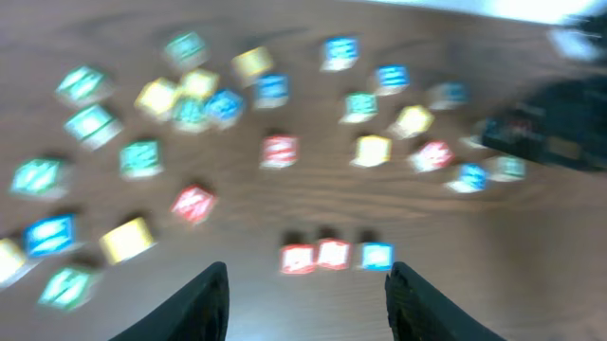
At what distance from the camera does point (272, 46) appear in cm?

approximately 43.0cm

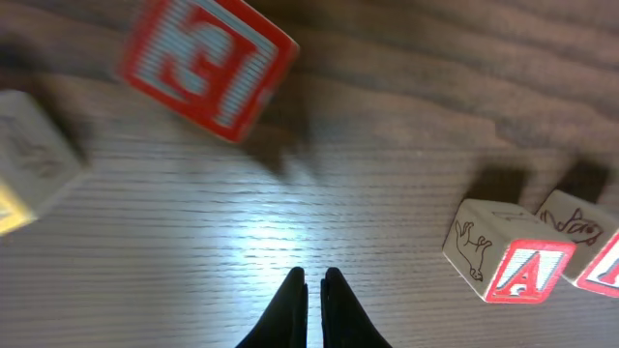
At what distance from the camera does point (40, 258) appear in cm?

approximately 11.3cm

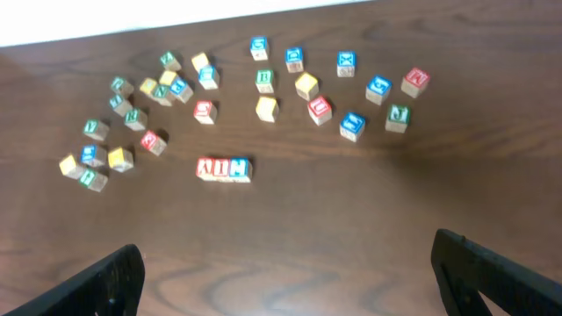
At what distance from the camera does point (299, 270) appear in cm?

approximately 41.9cm

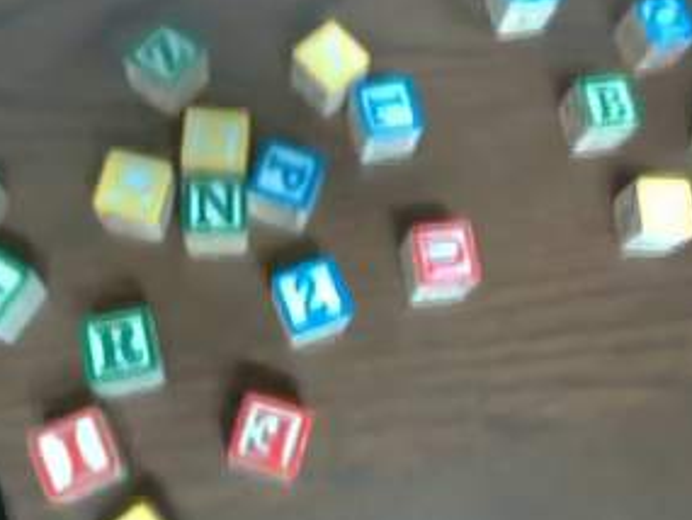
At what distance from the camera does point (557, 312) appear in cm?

approximately 40.5cm

